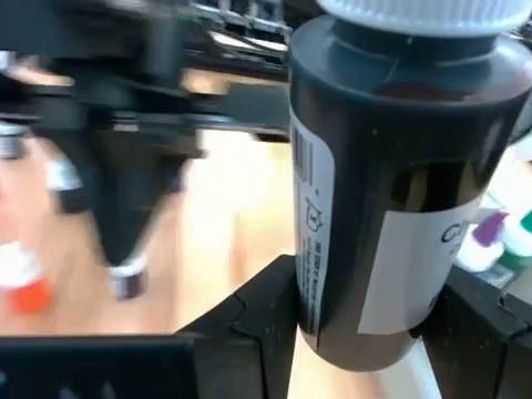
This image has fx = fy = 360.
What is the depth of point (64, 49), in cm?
13.3
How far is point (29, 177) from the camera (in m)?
0.288
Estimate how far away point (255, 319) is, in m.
0.064
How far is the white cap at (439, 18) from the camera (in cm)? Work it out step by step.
True size ≈ 2.5 cm
Edges: (338, 18), (528, 18)
Size in pixels = 528 − 338 = 190 px
Distance from the camera = focal length × true size / size in pixels = 360 × 2.5 / 190 = 4.7 cm
